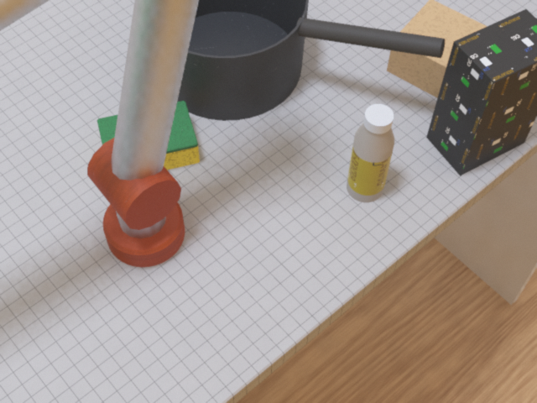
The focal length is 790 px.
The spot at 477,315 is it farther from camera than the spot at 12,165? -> Yes
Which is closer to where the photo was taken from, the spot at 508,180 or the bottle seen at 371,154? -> The bottle seen at 371,154
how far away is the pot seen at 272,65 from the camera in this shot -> 93.1 centimeters
